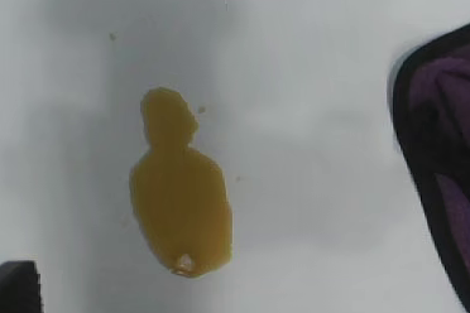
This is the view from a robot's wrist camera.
the stain located at column 182, row 212 len (centimeters): 8.7
